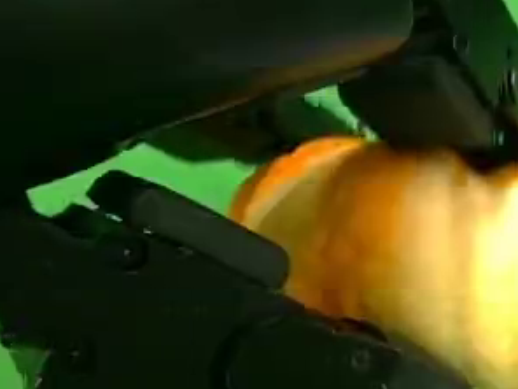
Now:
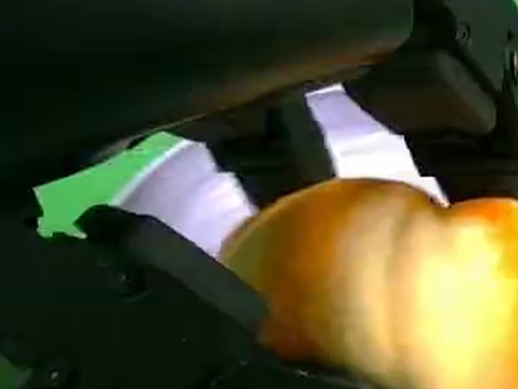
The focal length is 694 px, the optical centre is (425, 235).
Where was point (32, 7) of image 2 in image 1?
on the gripper
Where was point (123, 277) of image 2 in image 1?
on the gripper
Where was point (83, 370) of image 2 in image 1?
on the gripper
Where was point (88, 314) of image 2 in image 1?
on the gripper
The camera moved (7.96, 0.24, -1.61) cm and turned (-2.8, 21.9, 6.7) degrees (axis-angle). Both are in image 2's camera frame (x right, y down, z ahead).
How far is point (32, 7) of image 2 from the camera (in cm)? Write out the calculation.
In image 1: it moves with the camera, so can't triangulate
Depth ≈ 5.5 cm
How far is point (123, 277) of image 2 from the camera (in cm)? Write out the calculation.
In image 1: it moves with the camera, so can't triangulate
Depth ≈ 8.3 cm
